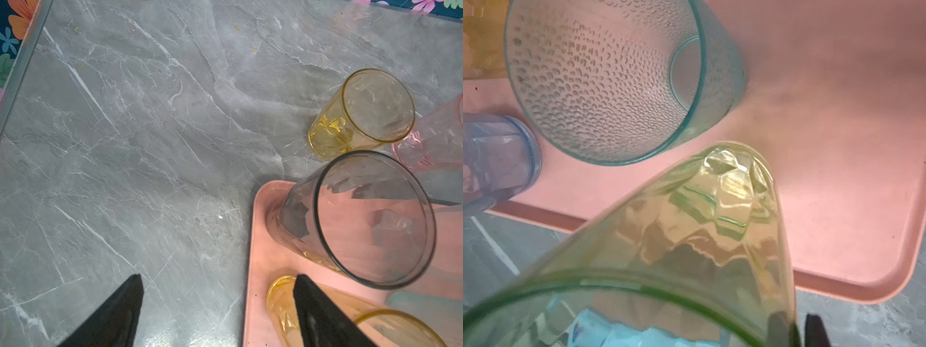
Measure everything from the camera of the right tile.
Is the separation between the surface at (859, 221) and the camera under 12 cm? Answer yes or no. no
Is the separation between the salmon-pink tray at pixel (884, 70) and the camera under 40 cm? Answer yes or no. yes
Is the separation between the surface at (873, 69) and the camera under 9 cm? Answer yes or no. no
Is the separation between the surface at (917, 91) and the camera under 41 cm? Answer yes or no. yes
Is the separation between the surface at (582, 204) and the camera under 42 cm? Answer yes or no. yes
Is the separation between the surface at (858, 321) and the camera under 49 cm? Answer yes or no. yes
